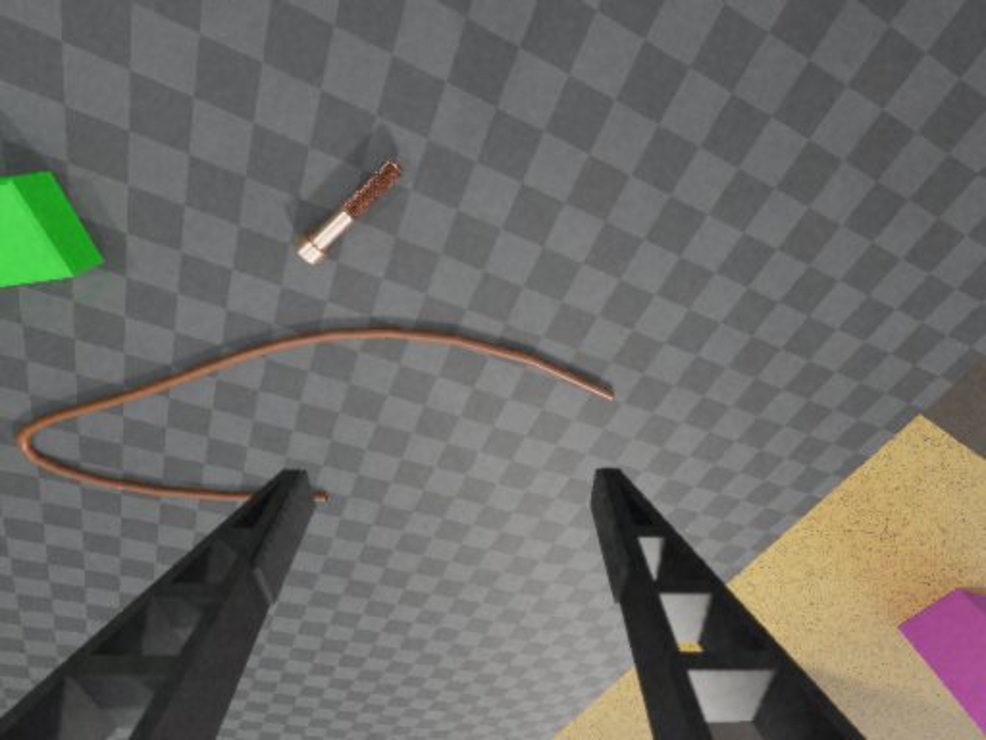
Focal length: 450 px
**How far do you have to raise or lower the gripper, in its own frame, to point straight at the bolt? In centimetres, please. Answer in a sentence.**
From the hand camera's perspective, the bolt is offset from the gripper centerline by 4.8 cm up.

**Please report the distance between the lens and the bolt. In centimetres, please. Answer in a sentence.**
The bolt lies at roughly 18.8 cm from the camera.

**Left or right of the gripper: the bolt? Answer in a sentence.**
Measured against the claw, the bolt lies left.

**With respect to the gripper, is the spot at x=586, y=108 located on the left or on the right? Answer in a sentence.**
To bring the tool in line with the spot at x=586, y=108, nudge it right.

**How much left-right adjustment before the fingers are lined up with the spot at x=725, y=199? In centimetres, please. Answer in a sentence.**
The lateral shift required before the jaws line up with the spot at x=725, y=199 is 11.8 cm right.

**Distance between end-effector fingertips and the spot at x=948, y=124? In centimetres, please. Answer in a sentence.**
From the end effector fingertips to the spot at x=948, y=124 it is 26.0 cm.

